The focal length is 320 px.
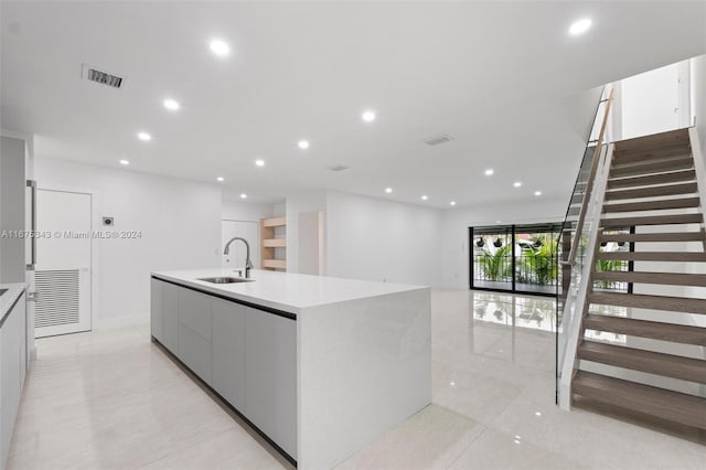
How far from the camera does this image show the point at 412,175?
5871 mm

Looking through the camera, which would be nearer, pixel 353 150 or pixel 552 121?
pixel 552 121

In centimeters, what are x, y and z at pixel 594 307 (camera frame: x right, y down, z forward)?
(399, 120, 531)

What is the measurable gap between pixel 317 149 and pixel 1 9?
294 centimetres

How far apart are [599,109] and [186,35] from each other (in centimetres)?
445

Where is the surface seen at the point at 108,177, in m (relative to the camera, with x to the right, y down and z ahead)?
(-3.89, -0.92, 5.11)

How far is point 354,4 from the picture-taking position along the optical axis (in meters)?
1.75

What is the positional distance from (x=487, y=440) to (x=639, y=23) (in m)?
2.65

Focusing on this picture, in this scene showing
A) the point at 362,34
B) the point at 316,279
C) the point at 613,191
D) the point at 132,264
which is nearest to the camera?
the point at 362,34

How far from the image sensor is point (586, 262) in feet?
11.0

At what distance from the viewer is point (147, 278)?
17.6ft

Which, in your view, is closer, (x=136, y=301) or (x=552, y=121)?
(x=552, y=121)

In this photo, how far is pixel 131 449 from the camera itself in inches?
75.5

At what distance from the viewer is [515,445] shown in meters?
1.94

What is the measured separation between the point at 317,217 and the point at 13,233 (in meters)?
4.72

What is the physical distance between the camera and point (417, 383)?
2316mm

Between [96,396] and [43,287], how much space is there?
116 inches

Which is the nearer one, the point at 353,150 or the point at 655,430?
the point at 655,430

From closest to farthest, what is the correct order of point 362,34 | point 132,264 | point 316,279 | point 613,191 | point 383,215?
point 362,34, point 316,279, point 613,191, point 132,264, point 383,215

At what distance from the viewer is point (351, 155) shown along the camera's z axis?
15.0 feet

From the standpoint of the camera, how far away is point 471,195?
7.88 m

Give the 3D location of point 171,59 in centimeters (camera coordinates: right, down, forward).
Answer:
(-127, -123, 224)

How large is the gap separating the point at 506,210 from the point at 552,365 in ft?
20.9
